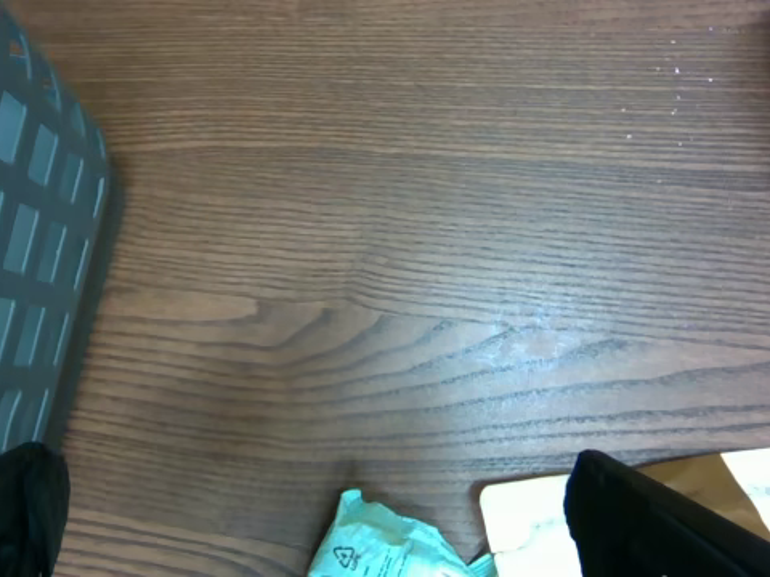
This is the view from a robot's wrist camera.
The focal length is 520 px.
TCP to the green packet along tool axis (cm)	8.8
alignment offset from the gripper's centerline to the green packet (cm)	3.1 to the right, then 13.3 down
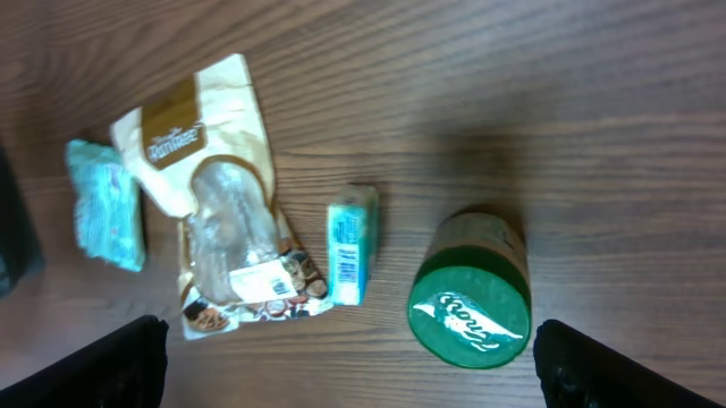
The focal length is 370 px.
TCP to the green-lidded jar along tool axis (cm)	7.7
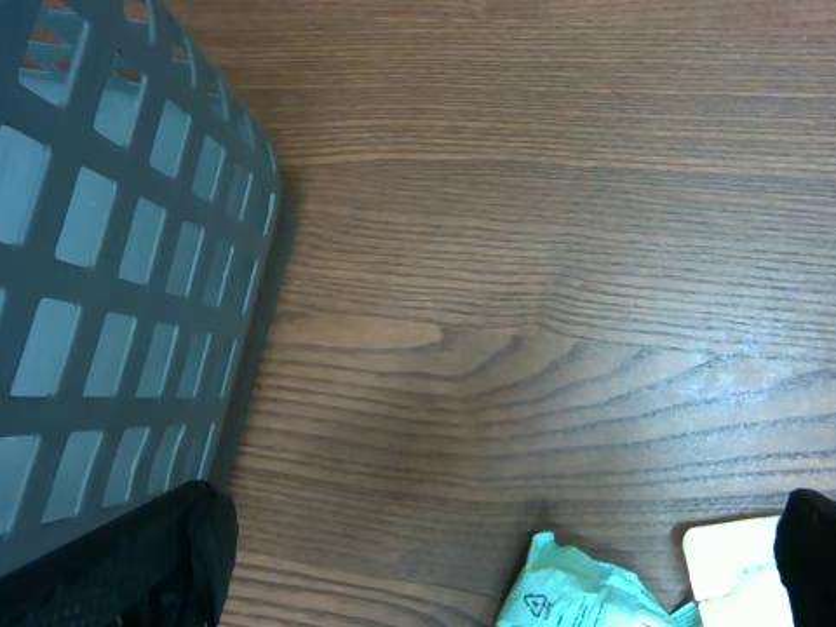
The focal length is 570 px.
TCP to the green packet along tool axis (cm)	8.8
